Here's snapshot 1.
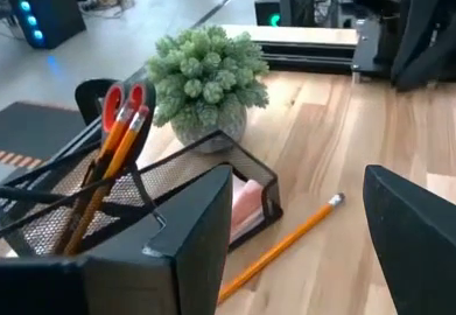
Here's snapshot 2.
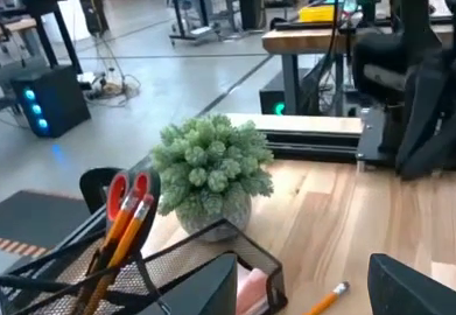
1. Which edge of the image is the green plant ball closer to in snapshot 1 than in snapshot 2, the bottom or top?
top
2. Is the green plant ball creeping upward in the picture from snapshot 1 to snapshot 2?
no
